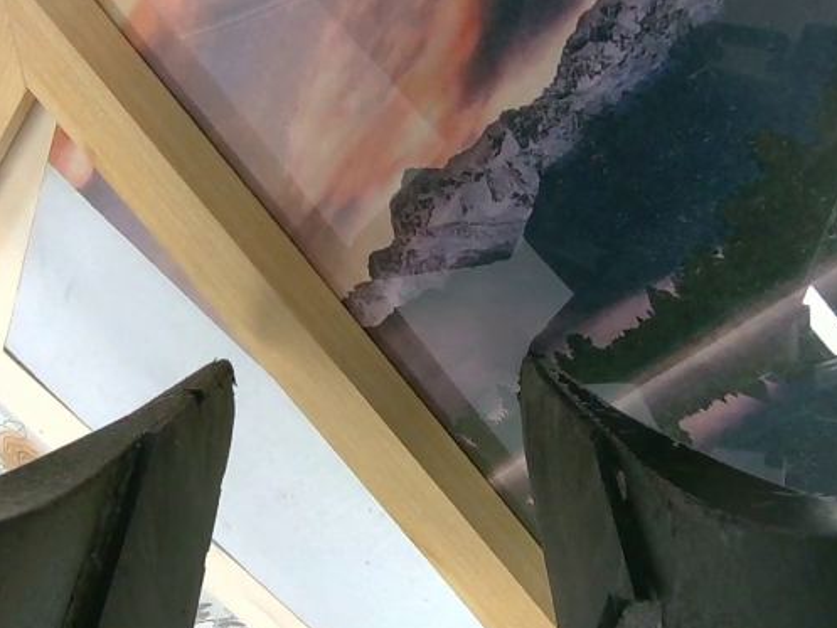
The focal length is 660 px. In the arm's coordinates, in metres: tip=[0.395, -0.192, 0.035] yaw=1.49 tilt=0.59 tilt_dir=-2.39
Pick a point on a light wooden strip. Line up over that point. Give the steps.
Light wooden strip: at (88, 74)
Spot straight below the gripper: (409, 339)
Gap right in the image ≈ -0.071 m
Gap up in the image ≈ 0.061 m
Image right, in the arm's axes = (cos(yaw), sin(yaw)) = (cos(1.49), sin(1.49)) = (0.081, 0.997)
Image up, in the arm's axes = (-sin(yaw), cos(yaw)) = (-0.997, 0.081)
Move = gap right * image right + gap up * image up = -0.071 * (0.081, 0.997) + 0.061 * (-0.997, 0.081) = (-0.067, -0.066) m
Goal = tip + move = (0.395, -0.192) + (-0.067, -0.066) = (0.328, -0.258) m
Distance to move = sqrt((-0.067)^2 + (-0.066)^2) = 0.094 m
Lined up already (within 0.02 m)? 0.094 >= 0.02, so no
